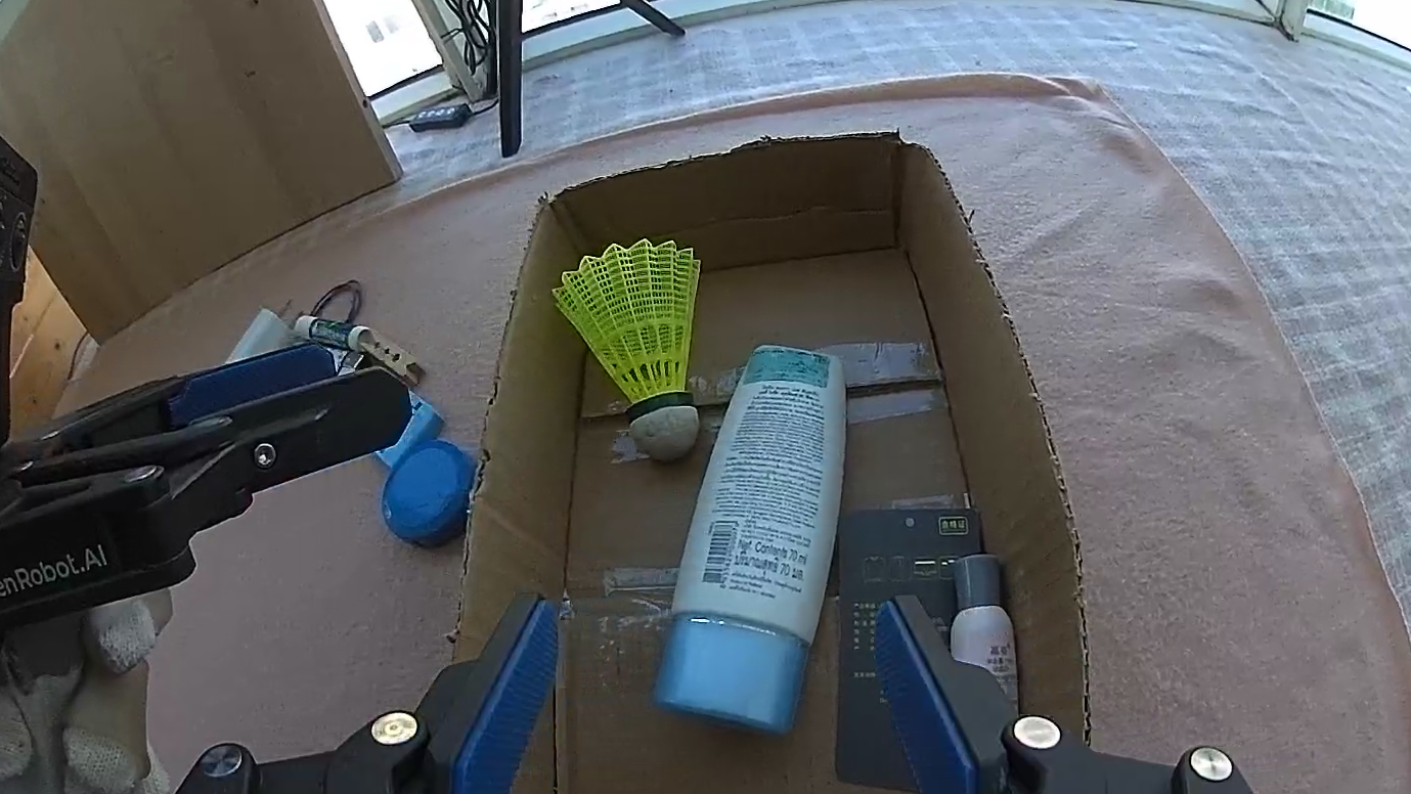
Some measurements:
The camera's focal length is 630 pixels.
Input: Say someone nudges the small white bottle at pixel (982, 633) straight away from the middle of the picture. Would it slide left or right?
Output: right
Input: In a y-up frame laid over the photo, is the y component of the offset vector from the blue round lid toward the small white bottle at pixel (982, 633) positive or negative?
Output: negative
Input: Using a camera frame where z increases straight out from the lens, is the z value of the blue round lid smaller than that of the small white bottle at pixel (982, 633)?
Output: no
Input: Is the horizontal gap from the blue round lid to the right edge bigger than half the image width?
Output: yes
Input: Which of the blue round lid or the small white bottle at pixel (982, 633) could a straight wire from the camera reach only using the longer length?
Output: the blue round lid
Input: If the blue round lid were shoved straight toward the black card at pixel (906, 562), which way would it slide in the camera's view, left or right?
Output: right
